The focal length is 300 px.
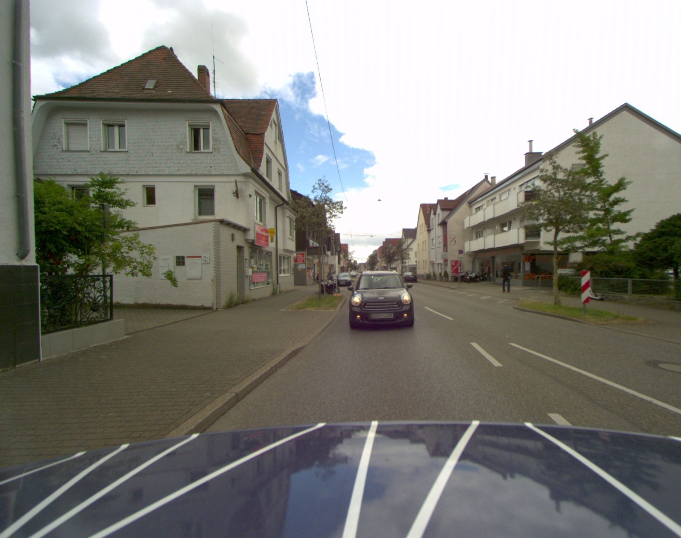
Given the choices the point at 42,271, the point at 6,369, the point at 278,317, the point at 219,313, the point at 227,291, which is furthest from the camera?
the point at 227,291

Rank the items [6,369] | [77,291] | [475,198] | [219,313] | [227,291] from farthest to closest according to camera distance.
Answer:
1. [475,198]
2. [227,291]
3. [219,313]
4. [77,291]
5. [6,369]

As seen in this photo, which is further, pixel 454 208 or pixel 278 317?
pixel 454 208

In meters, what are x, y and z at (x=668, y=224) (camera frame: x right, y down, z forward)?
(11.82, -1.60, 9.39)

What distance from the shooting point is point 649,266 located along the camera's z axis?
948cm

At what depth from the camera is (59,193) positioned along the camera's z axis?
23.5 ft

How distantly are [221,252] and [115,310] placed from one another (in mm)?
4677

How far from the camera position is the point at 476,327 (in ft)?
26.6

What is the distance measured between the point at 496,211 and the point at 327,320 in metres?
21.7

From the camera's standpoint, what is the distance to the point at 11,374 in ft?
16.7

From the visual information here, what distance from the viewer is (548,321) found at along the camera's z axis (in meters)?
8.87

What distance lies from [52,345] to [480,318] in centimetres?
1044

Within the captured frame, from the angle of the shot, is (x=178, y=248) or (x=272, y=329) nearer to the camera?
(x=272, y=329)

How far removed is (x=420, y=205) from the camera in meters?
48.0

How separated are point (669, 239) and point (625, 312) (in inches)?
117

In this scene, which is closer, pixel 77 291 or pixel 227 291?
pixel 77 291

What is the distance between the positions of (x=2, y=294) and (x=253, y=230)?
1033 cm

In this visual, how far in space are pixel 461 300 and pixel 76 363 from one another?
579 inches

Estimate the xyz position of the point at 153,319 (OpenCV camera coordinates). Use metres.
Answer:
(-6.25, 1.71, 11.00)

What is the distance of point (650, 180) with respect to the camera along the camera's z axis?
18.6 meters

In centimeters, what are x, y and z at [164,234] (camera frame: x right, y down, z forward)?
(-657, -132, 1234)

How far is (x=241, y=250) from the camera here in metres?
14.4

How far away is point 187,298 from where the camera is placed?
12184 millimetres
